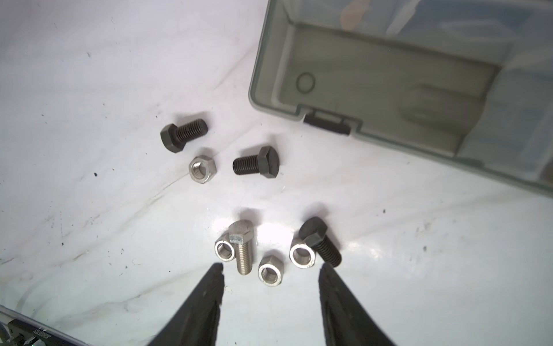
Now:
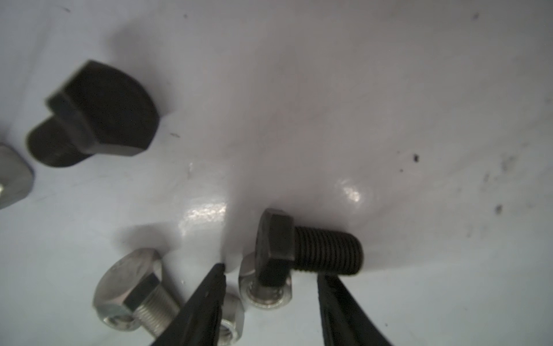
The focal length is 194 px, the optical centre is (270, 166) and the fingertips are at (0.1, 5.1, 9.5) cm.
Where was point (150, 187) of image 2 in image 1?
[262, 191]
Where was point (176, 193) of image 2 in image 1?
[272, 197]
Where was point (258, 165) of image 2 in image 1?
[312, 195]
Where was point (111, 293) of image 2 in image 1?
[237, 231]
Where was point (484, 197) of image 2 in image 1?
[417, 240]
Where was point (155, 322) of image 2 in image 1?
[243, 259]
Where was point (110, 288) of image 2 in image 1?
[236, 230]
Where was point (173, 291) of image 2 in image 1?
[252, 247]
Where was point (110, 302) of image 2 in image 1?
[237, 235]
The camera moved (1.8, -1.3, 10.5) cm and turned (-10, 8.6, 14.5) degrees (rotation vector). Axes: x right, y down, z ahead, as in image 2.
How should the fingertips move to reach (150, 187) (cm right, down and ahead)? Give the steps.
Same point in image 1: (262, 191)
Lens distortion: small
Corrected for the turn = (262, 191) rotated by (10, -8.6, -14.5) degrees = (235, 162)
Disparity in x = 235 - 150 = 85 px
Pixels from centre = 235 - 270 = -35 px
Depth = (focal length * move right - pixels from centre * move ahead) / disparity = (194 * 1.8 - (-35) * 10.5) / 85 = (349.2 - (-367.5)) / 85 = 716.7 / 85 = 8.4 cm
Right of the camera = (x - centre x) * depth / focal length = (150 - 270) * 8.4 / 194 = -5.2 cm
Down from the camera = (y - centre y) * depth / focal length = (187 - 166) * 8.4 / 194 = 0.9 cm
Offset = (right, down, depth) - fingertips = (-5.2, 0.9, 8.4) - (0.1, 5.1, 9.5) = (-5.3, -4.2, -1.1) cm
Would closing now pinch that exact spot? no
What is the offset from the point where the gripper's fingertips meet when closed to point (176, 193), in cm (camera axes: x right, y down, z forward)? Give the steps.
Same point in image 1: (272, 197)
Lens distortion: small
Corrected for the turn = (272, 197) rotated by (10, -8.6, -14.5) degrees = (247, 165)
Disparity in x = 247 - 176 = 71 px
Pixels from centre = 247 - 270 = -23 px
Depth = (focal length * move right - pixels from centre * move ahead) / disparity = (194 * 1.8 - (-23) * 10.5) / 71 = (349.2 - (-241.5)) / 71 = 590.7 / 71 = 8.3 cm
Right of the camera = (x - centre x) * depth / focal length = (176 - 270) * 8.3 / 194 = -4.0 cm
Down from the camera = (y - centre y) * depth / focal length = (193 - 166) * 8.3 / 194 = 1.2 cm
Offset = (right, down, depth) - fingertips = (-4.0, 1.2, 8.3) - (0.1, 5.1, 9.5) = (-4.1, -3.9, -1.2) cm
Would closing now pinch that exact spot? no
